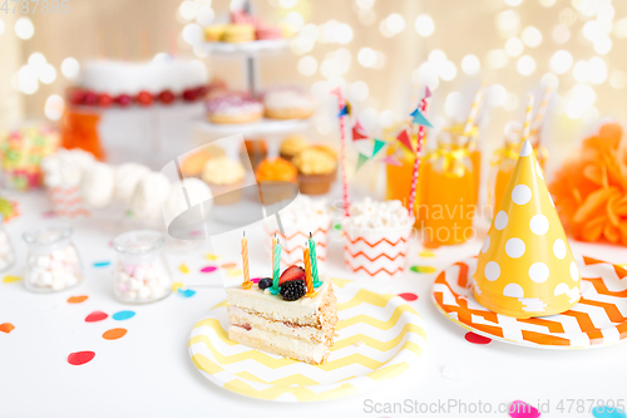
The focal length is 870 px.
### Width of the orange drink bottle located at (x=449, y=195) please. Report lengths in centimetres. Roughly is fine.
6

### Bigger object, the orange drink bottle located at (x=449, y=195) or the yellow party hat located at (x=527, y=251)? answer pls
yellow party hat

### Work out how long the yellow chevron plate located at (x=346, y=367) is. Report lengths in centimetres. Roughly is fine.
22

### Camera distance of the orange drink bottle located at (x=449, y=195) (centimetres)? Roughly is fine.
105

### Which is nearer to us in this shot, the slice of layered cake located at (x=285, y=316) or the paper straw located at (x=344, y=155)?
slice of layered cake

